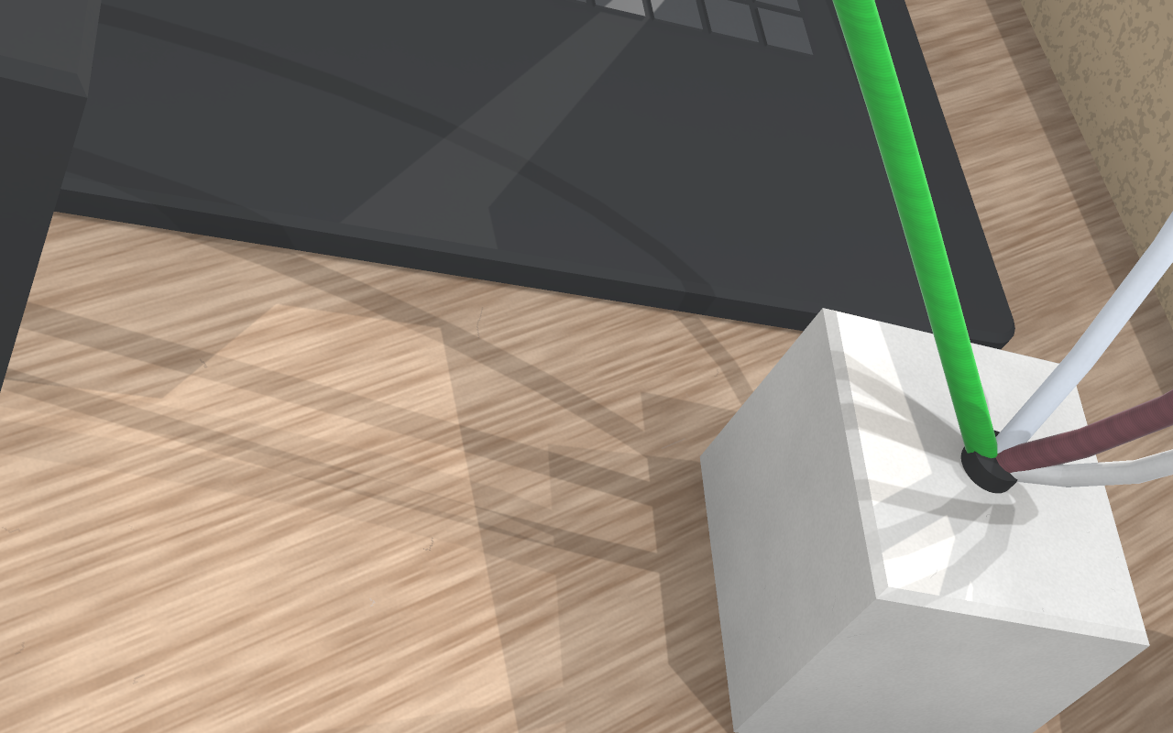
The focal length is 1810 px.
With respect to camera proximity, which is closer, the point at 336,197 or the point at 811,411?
the point at 811,411

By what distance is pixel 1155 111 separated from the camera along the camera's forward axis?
580 millimetres

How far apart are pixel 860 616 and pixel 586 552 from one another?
7.8cm

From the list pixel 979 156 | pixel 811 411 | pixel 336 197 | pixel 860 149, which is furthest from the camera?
pixel 979 156

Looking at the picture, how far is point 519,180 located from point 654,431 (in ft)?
0.244

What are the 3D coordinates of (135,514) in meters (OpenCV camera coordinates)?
(-0.094, 0.031, 0.378)

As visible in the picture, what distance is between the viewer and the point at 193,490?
1.270ft

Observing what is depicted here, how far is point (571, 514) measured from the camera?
1.395 ft

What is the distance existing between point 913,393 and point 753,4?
0.197m

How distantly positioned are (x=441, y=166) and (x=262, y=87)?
4.8 cm

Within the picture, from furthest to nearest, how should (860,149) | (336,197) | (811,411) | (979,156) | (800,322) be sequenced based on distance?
(979,156) → (860,149) → (800,322) → (336,197) → (811,411)

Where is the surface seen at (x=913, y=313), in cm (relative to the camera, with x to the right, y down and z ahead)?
(9.0, -1.5, 50.0)

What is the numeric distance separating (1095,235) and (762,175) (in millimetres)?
134

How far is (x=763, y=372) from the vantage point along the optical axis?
0.480 metres

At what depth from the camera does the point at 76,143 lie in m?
0.414

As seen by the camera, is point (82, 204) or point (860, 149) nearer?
point (82, 204)

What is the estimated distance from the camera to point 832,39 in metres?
0.561

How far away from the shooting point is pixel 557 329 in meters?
0.458

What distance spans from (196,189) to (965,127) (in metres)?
0.271

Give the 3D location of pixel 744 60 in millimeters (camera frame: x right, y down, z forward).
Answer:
(47, -91, 537)

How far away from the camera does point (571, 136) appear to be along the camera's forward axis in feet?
1.591

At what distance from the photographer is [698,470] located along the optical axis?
0.450 m

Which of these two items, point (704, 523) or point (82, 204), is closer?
point (82, 204)
